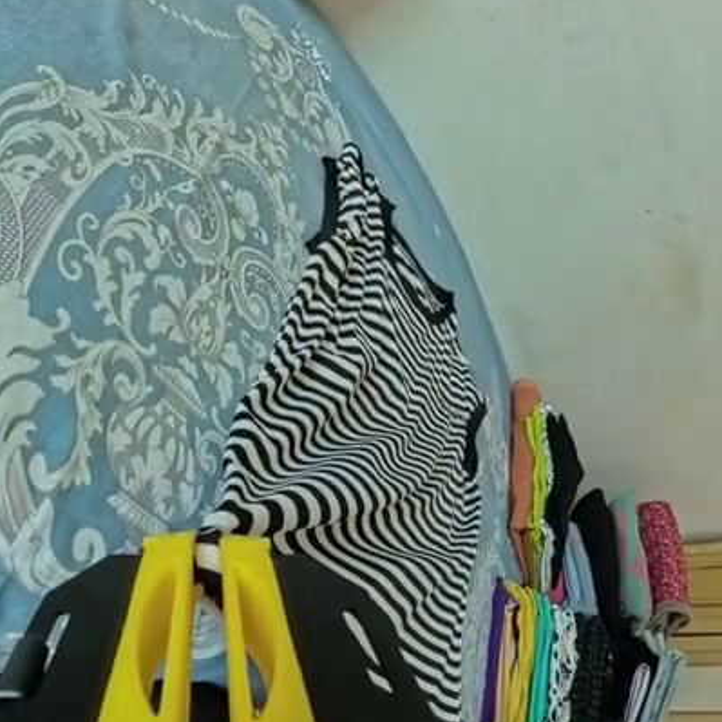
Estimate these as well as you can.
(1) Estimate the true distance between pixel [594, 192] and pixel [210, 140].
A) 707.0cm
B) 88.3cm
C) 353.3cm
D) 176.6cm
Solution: B
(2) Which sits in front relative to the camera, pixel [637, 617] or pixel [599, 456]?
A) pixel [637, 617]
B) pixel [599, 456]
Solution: A
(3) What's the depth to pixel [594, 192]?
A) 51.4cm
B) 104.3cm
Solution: B
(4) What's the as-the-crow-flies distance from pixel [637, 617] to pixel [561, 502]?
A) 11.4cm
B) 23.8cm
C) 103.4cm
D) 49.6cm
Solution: D
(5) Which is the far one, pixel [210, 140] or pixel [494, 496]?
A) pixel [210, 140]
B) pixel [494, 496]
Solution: B
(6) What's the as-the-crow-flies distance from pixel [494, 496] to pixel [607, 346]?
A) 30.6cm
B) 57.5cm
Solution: B
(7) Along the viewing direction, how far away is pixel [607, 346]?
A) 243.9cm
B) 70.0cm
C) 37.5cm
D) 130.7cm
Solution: D
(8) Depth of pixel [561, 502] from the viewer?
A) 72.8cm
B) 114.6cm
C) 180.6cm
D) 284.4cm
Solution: B
